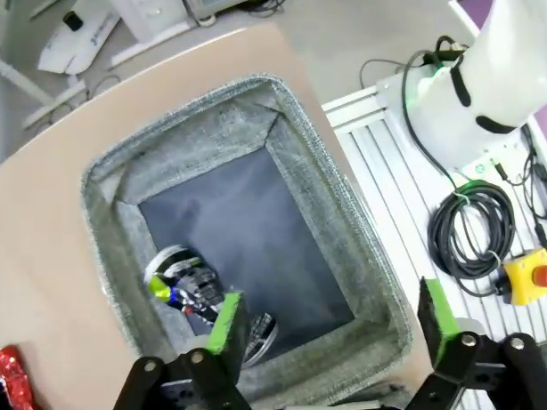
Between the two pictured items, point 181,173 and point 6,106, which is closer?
point 181,173

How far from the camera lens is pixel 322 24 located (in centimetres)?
131.2

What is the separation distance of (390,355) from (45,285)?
1.347 feet

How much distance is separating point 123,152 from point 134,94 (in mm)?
127

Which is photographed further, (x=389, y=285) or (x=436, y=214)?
(x=436, y=214)

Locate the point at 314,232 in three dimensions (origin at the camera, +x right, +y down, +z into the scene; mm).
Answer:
(42, 28, 322)

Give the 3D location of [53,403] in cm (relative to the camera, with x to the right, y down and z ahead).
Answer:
(-30.9, 27.6, 31.2)

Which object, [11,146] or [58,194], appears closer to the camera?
[58,194]

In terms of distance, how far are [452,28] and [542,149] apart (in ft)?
4.145

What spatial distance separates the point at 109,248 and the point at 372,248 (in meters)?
0.238

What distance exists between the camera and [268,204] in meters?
0.330

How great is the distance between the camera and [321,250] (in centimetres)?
31.9

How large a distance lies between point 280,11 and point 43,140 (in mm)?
1317

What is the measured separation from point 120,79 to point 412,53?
1.359 m

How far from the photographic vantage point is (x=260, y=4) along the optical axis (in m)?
1.345

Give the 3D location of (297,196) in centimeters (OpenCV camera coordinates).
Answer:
(2.5, -0.9, 32.8)

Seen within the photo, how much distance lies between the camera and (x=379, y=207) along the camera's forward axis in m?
0.469

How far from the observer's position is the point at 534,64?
0.664ft

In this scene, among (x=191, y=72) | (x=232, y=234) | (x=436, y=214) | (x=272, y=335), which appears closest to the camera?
(x=272, y=335)

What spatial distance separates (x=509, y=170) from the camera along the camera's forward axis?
43.8 centimetres

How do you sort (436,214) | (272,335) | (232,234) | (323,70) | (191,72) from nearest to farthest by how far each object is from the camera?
1. (272,335)
2. (232,234)
3. (191,72)
4. (436,214)
5. (323,70)

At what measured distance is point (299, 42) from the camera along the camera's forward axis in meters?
1.302

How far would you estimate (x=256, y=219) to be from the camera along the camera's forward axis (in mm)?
328
